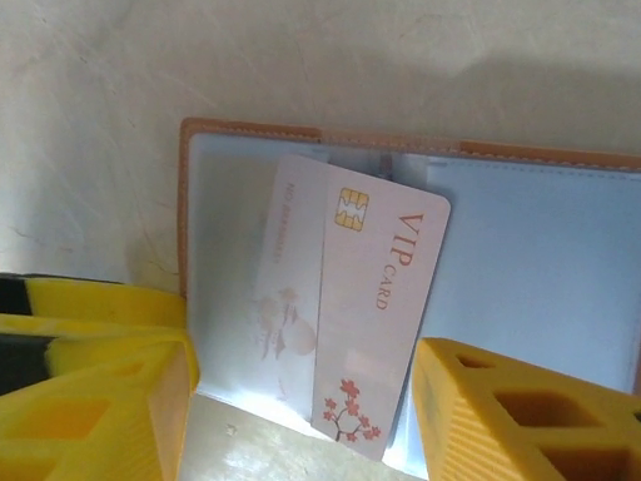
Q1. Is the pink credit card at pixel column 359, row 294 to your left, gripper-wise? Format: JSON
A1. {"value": false}

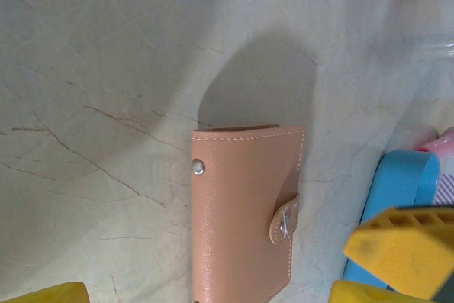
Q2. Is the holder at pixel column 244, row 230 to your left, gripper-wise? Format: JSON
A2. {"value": false}

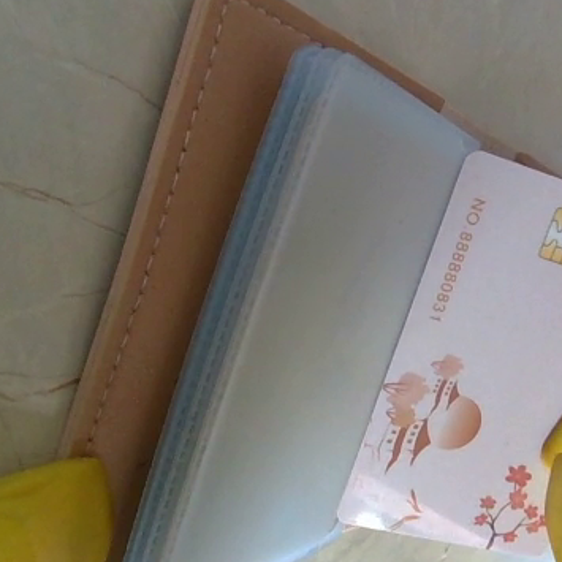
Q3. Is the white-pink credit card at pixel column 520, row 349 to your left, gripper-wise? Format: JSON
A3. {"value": false}

